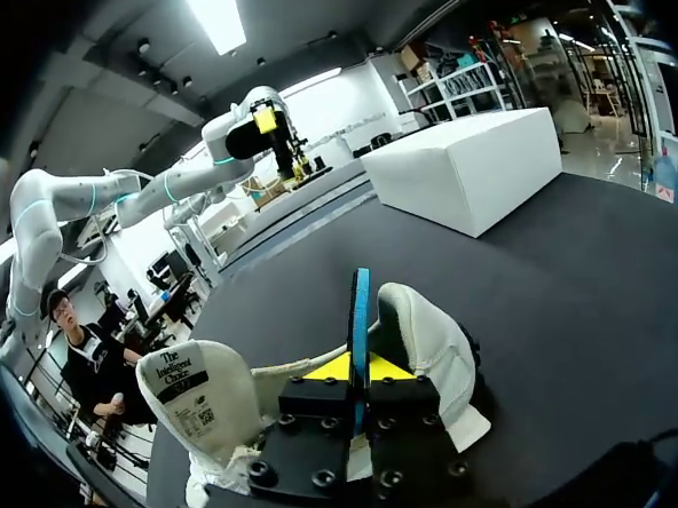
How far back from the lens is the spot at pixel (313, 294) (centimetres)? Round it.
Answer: 42 centimetres
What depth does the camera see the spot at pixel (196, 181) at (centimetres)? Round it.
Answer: 52 centimetres
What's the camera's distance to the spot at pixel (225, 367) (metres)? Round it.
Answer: 0.11 metres
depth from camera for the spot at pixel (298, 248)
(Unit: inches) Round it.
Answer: 27 inches
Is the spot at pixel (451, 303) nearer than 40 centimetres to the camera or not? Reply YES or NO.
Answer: YES
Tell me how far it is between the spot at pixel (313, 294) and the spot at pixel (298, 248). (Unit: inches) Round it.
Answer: 11 inches
